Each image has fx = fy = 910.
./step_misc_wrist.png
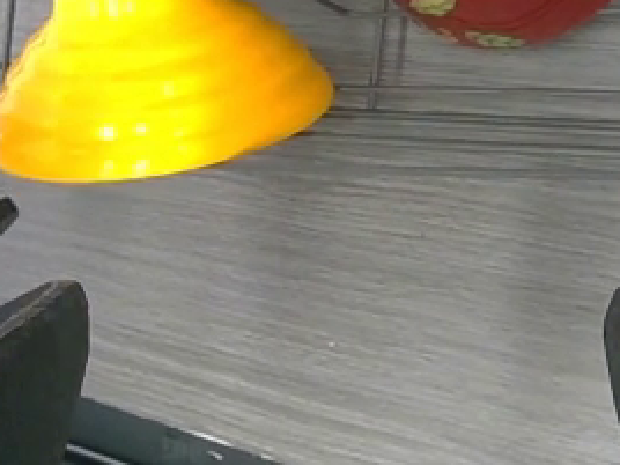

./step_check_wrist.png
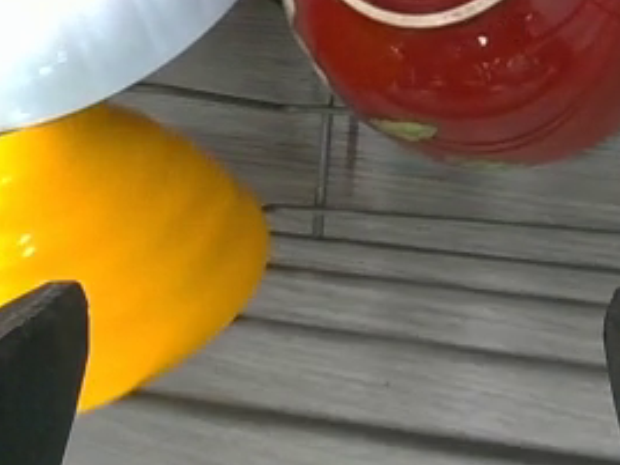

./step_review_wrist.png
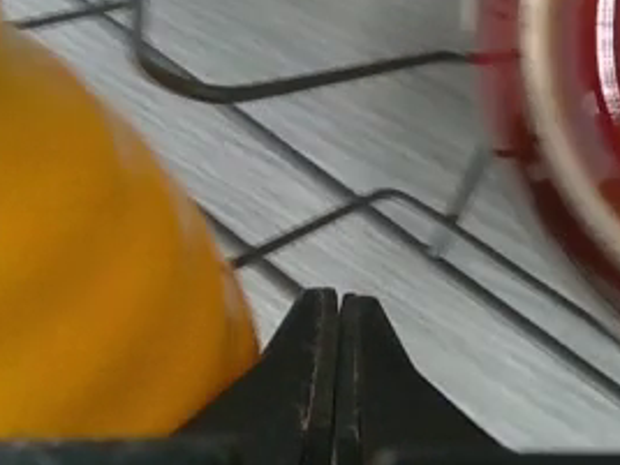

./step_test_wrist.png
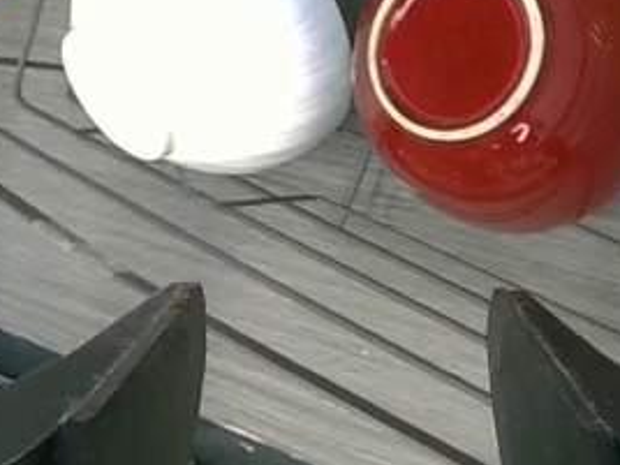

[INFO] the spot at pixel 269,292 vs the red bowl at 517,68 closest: the red bowl at 517,68
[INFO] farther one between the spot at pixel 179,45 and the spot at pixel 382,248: the spot at pixel 382,248
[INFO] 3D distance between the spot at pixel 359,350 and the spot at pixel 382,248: 4.6 centimetres
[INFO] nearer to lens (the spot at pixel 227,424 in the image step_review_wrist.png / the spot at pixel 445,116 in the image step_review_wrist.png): the spot at pixel 227,424 in the image step_review_wrist.png
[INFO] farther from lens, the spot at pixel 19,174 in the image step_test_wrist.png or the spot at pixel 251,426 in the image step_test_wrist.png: the spot at pixel 19,174 in the image step_test_wrist.png
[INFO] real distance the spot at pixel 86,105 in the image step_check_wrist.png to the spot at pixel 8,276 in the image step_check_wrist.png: 4.1 centimetres
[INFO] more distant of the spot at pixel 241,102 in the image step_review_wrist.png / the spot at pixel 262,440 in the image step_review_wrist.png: the spot at pixel 241,102 in the image step_review_wrist.png
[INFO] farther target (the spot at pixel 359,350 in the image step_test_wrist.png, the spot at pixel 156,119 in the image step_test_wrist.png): the spot at pixel 359,350 in the image step_test_wrist.png
